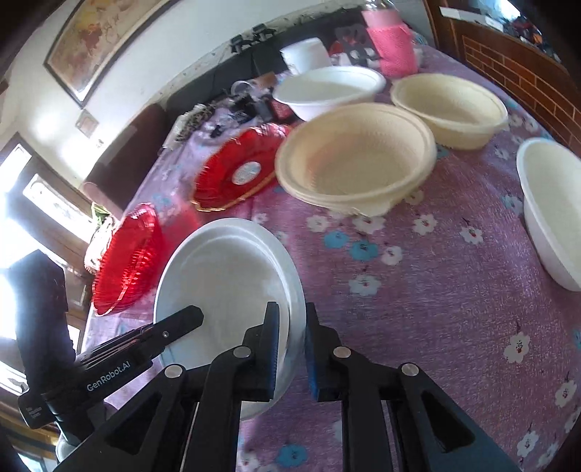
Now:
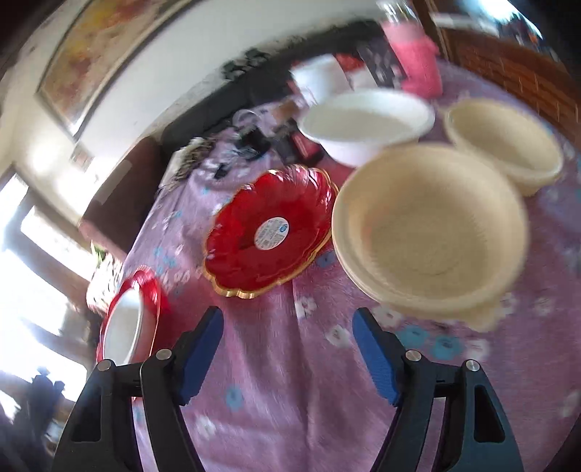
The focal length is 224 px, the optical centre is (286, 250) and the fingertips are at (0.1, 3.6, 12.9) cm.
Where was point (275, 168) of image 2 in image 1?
[256, 126]
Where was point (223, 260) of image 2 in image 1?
[206, 192]
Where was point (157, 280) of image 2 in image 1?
[154, 213]
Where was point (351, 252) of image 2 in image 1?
[290, 175]
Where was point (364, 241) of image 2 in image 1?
[307, 172]
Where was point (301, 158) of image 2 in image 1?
[277, 118]
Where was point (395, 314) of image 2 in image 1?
[323, 223]
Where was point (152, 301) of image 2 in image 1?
[149, 228]
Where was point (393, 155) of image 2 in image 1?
[338, 111]
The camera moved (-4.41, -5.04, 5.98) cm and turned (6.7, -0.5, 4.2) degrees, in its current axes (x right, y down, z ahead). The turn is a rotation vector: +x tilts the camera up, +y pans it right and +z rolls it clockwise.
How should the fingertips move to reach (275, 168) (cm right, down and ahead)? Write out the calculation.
Same point in image 1: (256, 126)
Lens distortion: too large to triangulate
Estimated depth ≈ 31.9 cm
Right of the camera ≈ -1.7 cm
Down from the camera ≈ -12.4 cm
From the fingertips = (right, down, depth) − fingertips = (-1.7, -12.4, 31.9) − (0.1, 3.6, 12.9) = (-1.8, -16.0, 19.0) cm
Would closing now pinch that exact spot? no
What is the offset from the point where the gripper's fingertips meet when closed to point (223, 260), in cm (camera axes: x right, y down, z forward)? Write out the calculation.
Same point in image 1: (206, 192)
Lens distortion: too large to triangulate
Estimated depth ≈ 24.7 cm
Right of the camera ≈ -7.1 cm
Down from the camera ≈ 1.1 cm
From the fingertips = (right, down, depth) − fingertips = (-7.1, 1.1, 24.7) − (0.1, 3.6, 12.9) = (-7.2, -2.5, 11.8) cm
Would closing now pinch that exact spot? no
